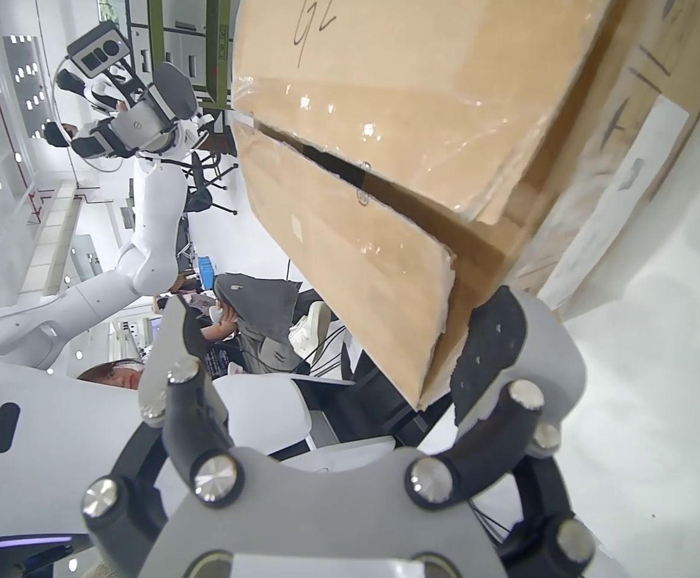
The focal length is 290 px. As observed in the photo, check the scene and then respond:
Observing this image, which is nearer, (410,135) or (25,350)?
(410,135)

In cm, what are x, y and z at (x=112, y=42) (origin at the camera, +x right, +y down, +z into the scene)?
(-27.5, -28.6, 28.6)

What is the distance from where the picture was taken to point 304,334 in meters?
0.897

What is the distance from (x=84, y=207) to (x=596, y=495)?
7.142m

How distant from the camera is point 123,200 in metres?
5.086

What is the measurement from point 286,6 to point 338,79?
0.094 meters

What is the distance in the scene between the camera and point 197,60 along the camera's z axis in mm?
1579

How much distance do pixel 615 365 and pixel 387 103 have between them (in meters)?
0.253

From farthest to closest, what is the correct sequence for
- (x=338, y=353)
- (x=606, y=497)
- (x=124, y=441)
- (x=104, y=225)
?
(x=104, y=225) > (x=338, y=353) > (x=124, y=441) > (x=606, y=497)

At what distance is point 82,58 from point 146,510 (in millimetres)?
462

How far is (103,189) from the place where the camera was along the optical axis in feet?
16.260

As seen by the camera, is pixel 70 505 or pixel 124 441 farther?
pixel 124 441

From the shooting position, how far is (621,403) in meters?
0.215

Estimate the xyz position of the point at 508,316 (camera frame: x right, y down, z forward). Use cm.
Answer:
(4.8, 0.9, 8.7)

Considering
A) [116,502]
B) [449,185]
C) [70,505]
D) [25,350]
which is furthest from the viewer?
[25,350]

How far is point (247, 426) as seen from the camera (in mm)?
482

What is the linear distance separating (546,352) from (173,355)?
108 millimetres

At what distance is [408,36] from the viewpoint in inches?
4.01

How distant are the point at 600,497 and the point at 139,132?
24.09 inches

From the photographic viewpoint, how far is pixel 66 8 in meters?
3.475

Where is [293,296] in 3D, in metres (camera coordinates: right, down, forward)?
(-0.206, 0.030, 0.999)

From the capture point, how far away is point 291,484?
0.185ft

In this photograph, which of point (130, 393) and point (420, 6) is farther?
point (130, 393)
